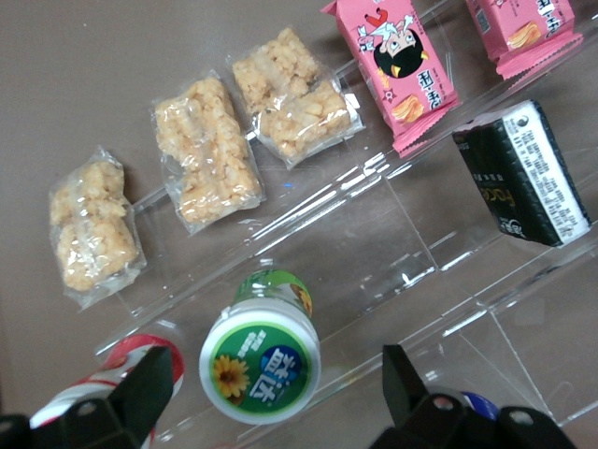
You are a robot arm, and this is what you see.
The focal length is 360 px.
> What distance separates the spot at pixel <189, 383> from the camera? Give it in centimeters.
33.9
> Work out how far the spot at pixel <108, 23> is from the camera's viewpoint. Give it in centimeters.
30.7
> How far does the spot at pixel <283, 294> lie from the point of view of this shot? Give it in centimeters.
19.1
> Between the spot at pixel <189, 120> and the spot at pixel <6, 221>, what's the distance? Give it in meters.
0.202
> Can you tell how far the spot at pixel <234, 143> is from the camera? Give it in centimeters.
27.0
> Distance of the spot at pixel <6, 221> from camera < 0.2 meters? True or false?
False.
